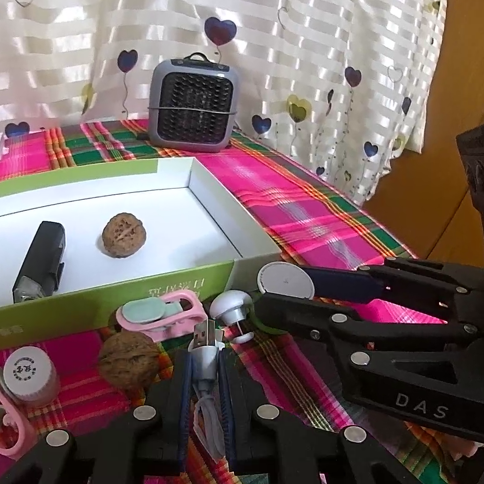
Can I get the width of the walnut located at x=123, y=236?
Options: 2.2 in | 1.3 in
1.3 in
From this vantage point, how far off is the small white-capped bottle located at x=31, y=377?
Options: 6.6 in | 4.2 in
4.2 in
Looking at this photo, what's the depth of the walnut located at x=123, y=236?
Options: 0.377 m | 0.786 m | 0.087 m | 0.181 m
0.181 m
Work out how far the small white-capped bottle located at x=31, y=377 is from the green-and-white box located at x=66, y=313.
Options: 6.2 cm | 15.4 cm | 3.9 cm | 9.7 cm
3.9 cm
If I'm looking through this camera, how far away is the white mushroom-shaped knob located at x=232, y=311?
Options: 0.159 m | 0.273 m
0.159 m
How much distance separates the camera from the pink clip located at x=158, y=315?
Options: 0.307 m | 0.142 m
0.142 m
